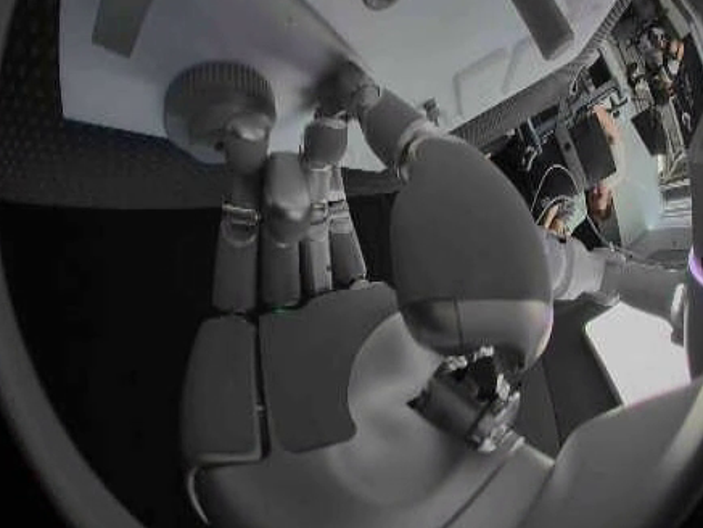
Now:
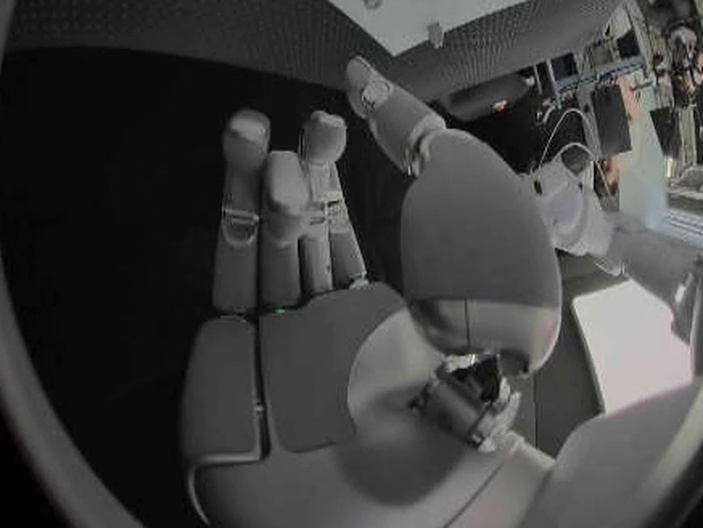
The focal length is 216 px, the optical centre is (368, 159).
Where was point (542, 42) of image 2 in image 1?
[514, 118]
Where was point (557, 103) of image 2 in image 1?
[538, 148]
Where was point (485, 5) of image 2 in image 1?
[454, 124]
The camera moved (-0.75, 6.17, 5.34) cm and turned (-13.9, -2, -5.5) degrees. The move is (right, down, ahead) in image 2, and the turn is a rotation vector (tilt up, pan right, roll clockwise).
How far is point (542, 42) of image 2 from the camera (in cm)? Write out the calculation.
Same point in image 1: (514, 118)
Lens distortion: too large to triangulate
Depth by eye ≈ 38.4 cm
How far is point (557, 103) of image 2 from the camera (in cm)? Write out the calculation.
Same point in image 1: (538, 148)
Lens distortion: too large to triangulate
Depth by eye ≈ 95.9 cm
